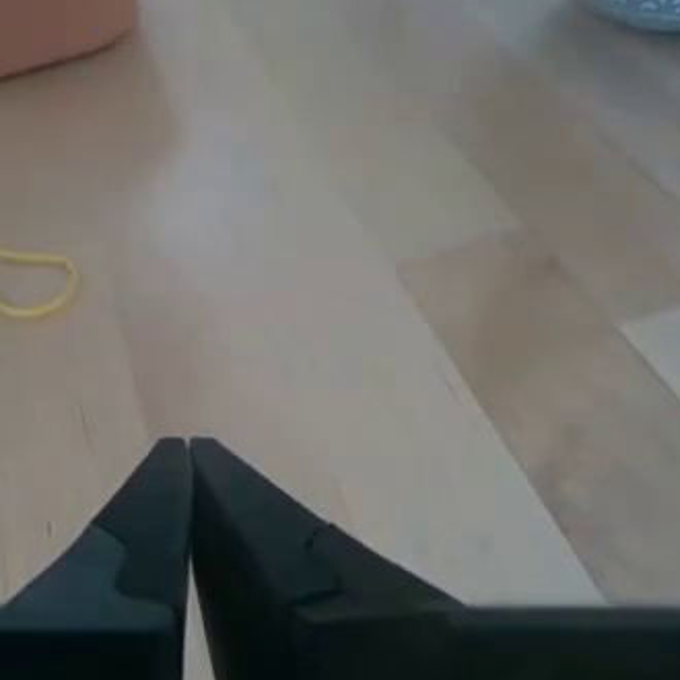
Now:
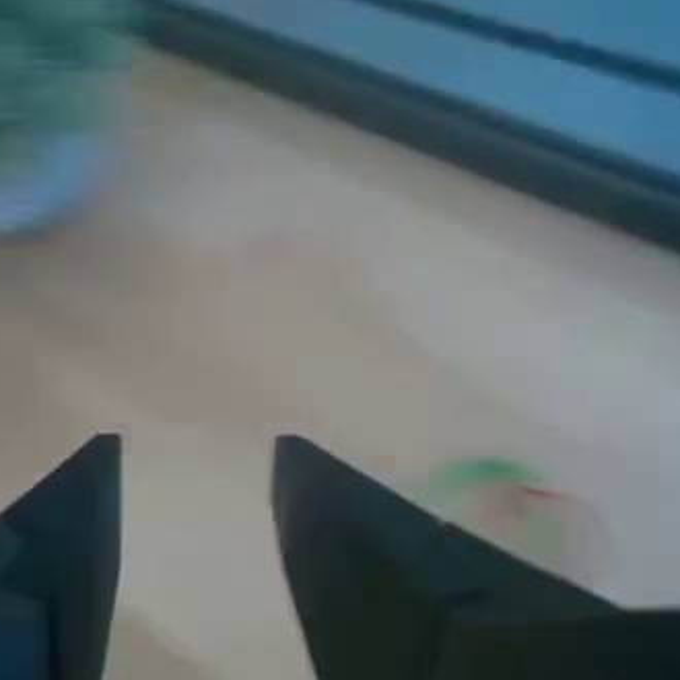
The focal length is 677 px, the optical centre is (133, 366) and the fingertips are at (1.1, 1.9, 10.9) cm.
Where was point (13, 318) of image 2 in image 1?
[630, 93]
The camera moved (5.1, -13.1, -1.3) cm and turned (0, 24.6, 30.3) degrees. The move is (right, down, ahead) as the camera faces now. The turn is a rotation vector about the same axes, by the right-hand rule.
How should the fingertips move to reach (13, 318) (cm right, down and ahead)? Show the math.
Same point in image 1: (630, 93)
Lens distortion: small
Without the rotation = (630, 93) rotated by (0, -24.6, -30.3) degrees = (119, 16)
Parallax in y = 16 - 318 = -302 px
Pixels from centre = 16 - 366 = -350 px
Depth = (focal length · move down - pixels from centre · move ahead) / parallax = (677 · (-13.1) - (-350) · (-1.3)) / (-302) = (-8868.7 - 455) / (-302) = -9323.7 / (-302) = 30.9 cm
Right of the camera = (x - centre x) · depth / focal length = (13 - 133) · 30.9 / 677 = -5.5 cm
Down from the camera = (y - centre y) · depth / focal length = (318 - 366) · 30.9 / 677 = -2.2 cm
From the fingertips = (right, down, depth) - fingertips = (-5.5, -2.2, 30.9) - (1.1, 1.9, 10.9) = (-6.6, -4.1, 20.0) cm
Between the fingers? no
